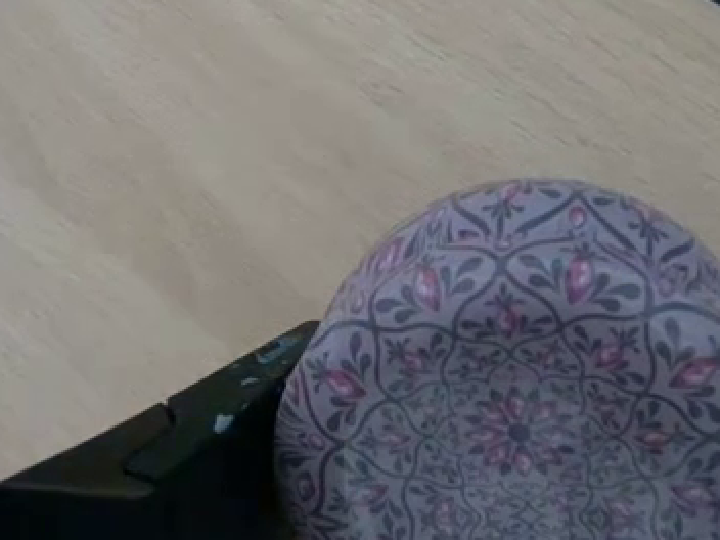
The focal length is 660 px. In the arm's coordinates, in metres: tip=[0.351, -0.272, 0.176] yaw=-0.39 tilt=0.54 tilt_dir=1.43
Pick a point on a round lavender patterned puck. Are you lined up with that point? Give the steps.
Round lavender patterned puck: pixel (547, 395)
Spot straight below the gripper: (521, 345)
Offset right in the image: about 0.005 m
Offset up in the image: about -0.006 m
Image right, in the arm's axes = (cos(yaw), sin(yaw)) = (cos(-0.39), sin(-0.39)) = (0.925, -0.380)
Image up, in the arm's axes = (-sin(yaw), cos(yaw)) = (0.380, 0.925)
Move = offset right * image right + offset up * image up = 0.005 * (0.925, -0.380) + (-0.006) * (0.380, 0.925) = (0.002, -0.007) m
Target = tip + move = (0.351, -0.272) + (0.002, -0.007) = (0.353, -0.279) m
Distance to move = sqrt(0.002^2 + (-0.007)^2) = 0.007 m
Lined up (within 0.02 m)? 0.007 < 0.02, so yes
